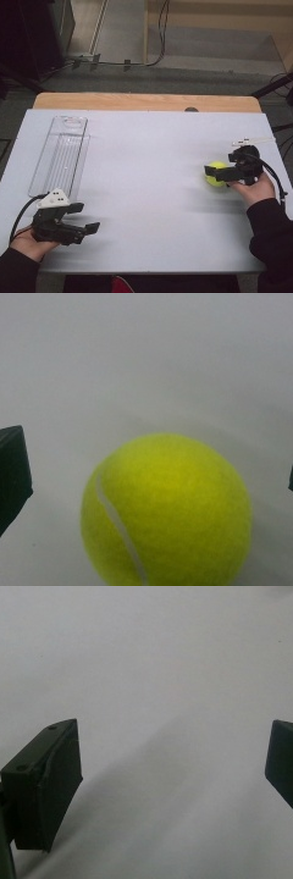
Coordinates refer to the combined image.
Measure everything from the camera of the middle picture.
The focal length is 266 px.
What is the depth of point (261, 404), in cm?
15.8
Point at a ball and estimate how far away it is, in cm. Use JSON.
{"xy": [166, 507], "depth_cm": 8.1}
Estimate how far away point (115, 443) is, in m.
0.167
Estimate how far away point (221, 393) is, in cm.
16.7
